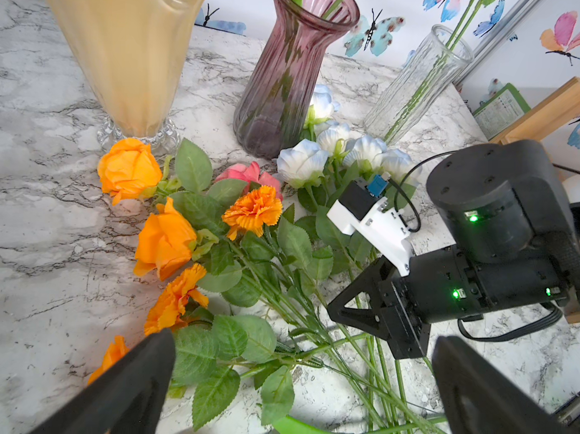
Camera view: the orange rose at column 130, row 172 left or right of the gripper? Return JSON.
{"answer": "left"}
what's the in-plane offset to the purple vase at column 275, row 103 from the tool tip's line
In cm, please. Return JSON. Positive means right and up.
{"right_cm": -3.4, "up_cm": 1.8}
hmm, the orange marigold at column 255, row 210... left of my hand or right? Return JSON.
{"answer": "left"}
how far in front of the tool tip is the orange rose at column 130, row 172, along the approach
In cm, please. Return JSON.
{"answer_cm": 20.5}
